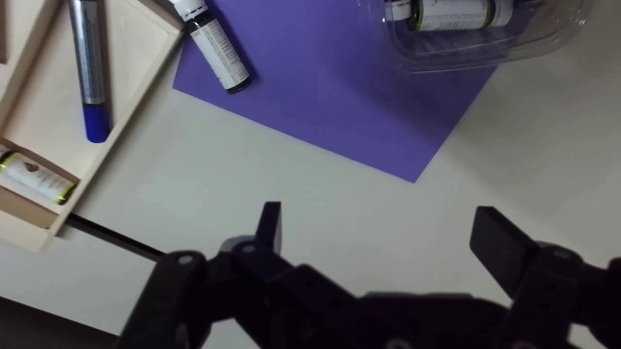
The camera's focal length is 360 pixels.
depth from camera for the wooden tray
Report lengths in inches. A rough figure will do.
=> 12 inches
For pixel (593,211) and pixel (384,117), which is farther from the camera?
=> pixel (593,211)
Locate the mat and estimate the distance from the camera (inches).
=> (339,101), 13 inches
